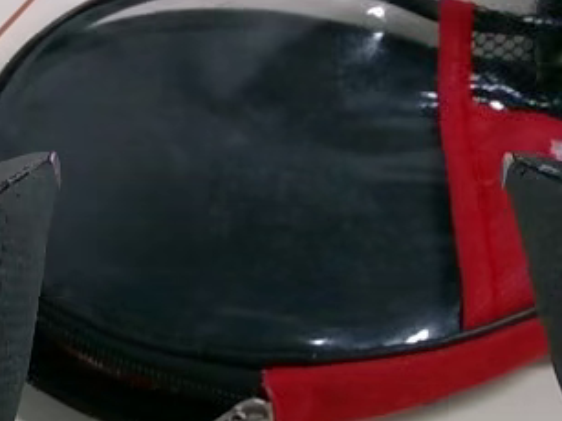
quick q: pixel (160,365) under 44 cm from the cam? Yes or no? yes
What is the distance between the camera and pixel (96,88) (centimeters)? 24.3
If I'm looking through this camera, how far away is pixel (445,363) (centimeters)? 18.3
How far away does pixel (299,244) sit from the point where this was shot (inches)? 8.4
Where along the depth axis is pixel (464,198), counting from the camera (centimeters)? 21.7
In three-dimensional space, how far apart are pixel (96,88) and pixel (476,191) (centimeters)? 12.8
